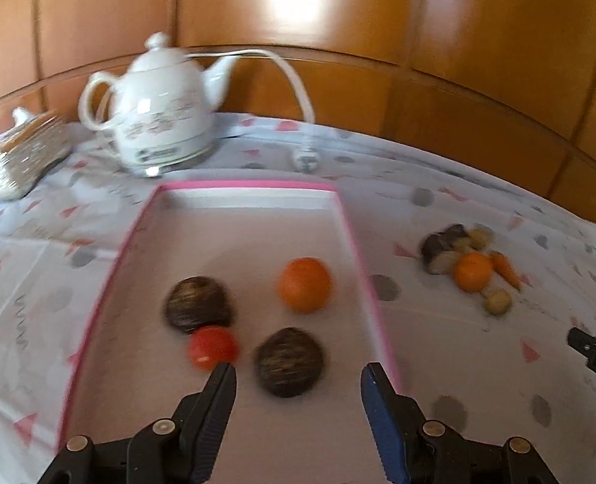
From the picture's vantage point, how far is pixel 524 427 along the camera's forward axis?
15.2 cm

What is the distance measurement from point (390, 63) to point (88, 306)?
512 mm

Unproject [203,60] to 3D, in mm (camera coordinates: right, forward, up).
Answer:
(-158, 439, 318)

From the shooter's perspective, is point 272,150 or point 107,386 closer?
point 107,386

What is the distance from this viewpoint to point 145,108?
1.055 feet

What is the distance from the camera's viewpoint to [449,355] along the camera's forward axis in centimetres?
20.3

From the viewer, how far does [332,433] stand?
0.148 metres

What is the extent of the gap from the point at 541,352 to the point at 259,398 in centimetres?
27.3

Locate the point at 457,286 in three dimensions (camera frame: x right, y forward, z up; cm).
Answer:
(15.8, 26.9, -3.9)

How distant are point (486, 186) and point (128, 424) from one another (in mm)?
607

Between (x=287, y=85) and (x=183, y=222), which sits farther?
(x=287, y=85)

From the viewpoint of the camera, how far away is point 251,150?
44.2cm

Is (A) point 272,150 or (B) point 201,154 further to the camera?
(A) point 272,150

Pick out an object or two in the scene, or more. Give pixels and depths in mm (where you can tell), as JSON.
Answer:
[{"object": "pink-rimmed tray", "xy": [365, 291], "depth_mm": 206}, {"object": "red tomato", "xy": [213, 347], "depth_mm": 164}, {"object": "silver tissue box", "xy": [20, 161]}]

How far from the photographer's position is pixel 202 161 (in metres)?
0.414

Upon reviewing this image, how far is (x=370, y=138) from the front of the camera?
470 millimetres

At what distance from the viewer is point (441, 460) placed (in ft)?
0.170

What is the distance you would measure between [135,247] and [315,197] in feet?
0.602
